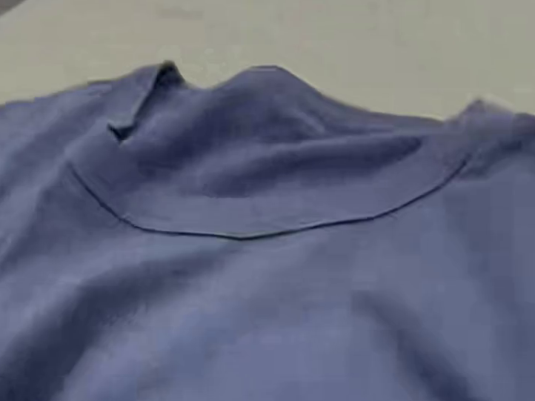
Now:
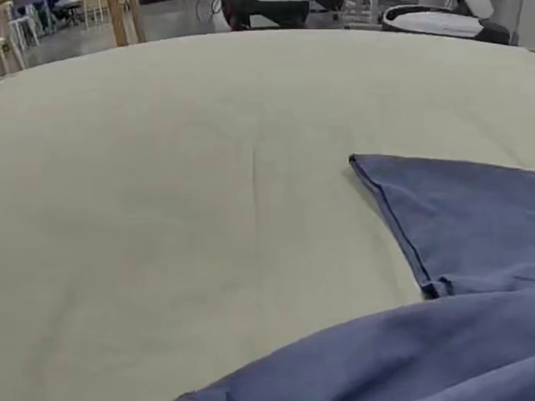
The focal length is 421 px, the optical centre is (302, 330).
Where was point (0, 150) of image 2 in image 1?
[313, 5]
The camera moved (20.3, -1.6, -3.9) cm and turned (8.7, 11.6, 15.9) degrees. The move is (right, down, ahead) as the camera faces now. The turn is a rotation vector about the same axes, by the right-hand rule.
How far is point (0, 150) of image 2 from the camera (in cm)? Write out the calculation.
In image 1: (313, 5)
Lens distortion: too large to triangulate
Depth by eye ≈ 34.6 cm
